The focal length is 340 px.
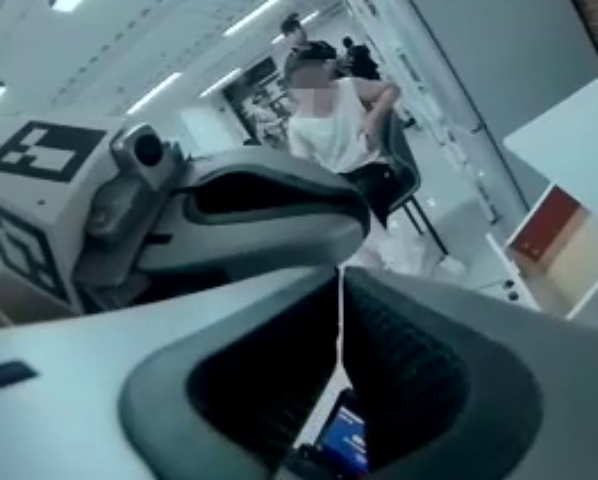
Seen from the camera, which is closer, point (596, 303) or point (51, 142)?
point (51, 142)

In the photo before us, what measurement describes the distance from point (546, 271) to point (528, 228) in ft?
0.38

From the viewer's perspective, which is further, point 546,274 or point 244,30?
point 244,30

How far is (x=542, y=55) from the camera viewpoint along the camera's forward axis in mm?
837

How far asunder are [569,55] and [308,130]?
3.891ft

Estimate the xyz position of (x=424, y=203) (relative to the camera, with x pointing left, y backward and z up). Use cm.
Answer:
(-89.6, -241.8, 22.8)

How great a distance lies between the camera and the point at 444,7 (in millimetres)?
823

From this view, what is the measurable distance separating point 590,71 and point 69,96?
5.04 meters

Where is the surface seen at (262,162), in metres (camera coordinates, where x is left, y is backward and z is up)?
(0.021, -0.187, 0.041)

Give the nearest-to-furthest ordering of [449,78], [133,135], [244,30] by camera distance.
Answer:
[133,135]
[449,78]
[244,30]

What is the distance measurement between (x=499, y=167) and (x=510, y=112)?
0.643 ft

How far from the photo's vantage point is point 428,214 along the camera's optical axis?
2263mm

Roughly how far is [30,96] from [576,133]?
15.958ft

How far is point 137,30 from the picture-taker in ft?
10.72

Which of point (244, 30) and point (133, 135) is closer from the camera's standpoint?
point (133, 135)

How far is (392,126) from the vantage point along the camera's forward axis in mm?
1535

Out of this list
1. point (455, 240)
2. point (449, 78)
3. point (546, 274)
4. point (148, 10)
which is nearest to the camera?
point (546, 274)

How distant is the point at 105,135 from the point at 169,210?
0.185 ft

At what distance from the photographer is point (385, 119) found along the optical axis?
5.010 feet

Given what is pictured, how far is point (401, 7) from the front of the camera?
2.799 feet

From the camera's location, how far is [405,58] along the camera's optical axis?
4.455 ft

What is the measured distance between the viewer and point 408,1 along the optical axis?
0.84m

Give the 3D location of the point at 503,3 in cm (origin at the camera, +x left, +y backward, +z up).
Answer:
(-64.7, -77.7, 69.8)
